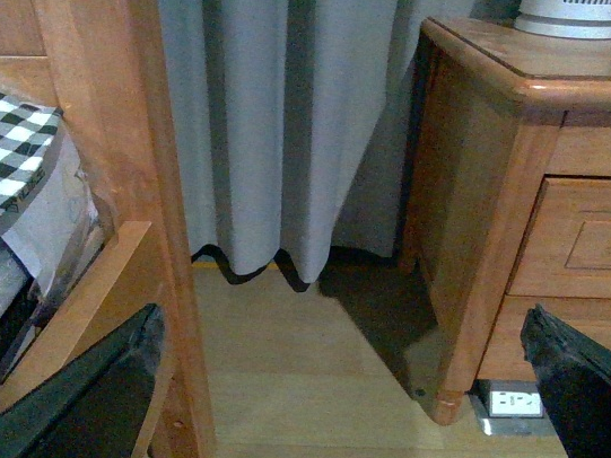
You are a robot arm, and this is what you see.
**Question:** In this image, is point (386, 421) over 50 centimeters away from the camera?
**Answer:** yes

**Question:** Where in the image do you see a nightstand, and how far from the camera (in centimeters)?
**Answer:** (526, 98), 38.5 centimeters

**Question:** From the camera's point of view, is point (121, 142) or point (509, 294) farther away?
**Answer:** point (509, 294)

